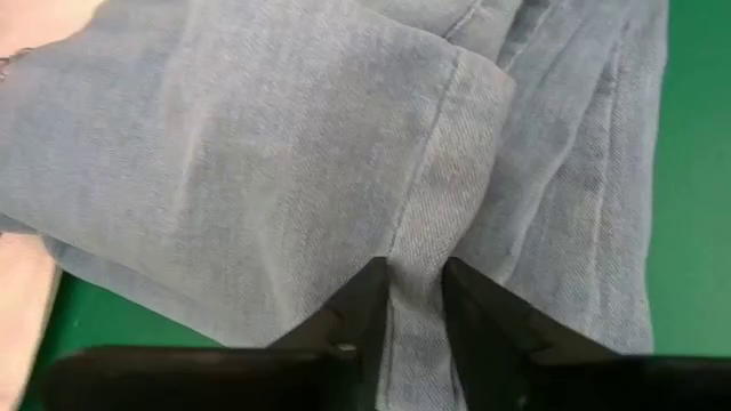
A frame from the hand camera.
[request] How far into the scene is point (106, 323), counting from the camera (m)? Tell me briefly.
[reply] The range from the camera to point (106, 323) is 0.172 m.
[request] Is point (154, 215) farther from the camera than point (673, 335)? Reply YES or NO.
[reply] NO
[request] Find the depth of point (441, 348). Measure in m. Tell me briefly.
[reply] The depth of point (441, 348) is 0.106 m.
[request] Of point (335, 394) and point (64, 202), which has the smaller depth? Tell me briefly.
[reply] Between point (335, 394) and point (64, 202), the lens is nearest to point (335, 394).
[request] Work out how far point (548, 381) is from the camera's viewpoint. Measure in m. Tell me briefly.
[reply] Point (548, 381) appears at a camera distance of 0.048 m.
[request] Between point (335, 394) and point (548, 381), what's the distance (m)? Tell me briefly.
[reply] The estimated distance from point (548, 381) to point (335, 394) is 0.029 m.
